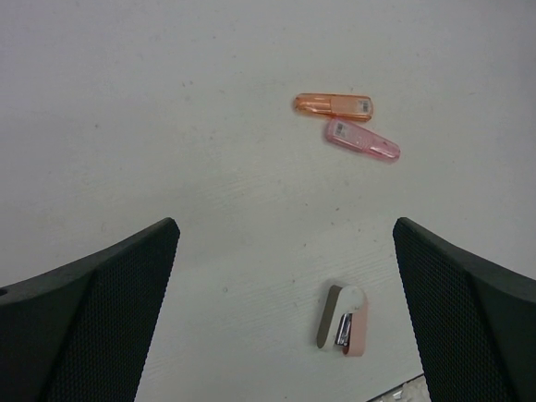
the pink highlighter seen at (344, 133) / the translucent orange highlighter seen at (334, 105) distance ... 3 cm
the pink highlighter seen at (344, 133) longest dimension ... 8 cm
viewer distance to the pink highlighter seen at (344, 133) ... 37 cm
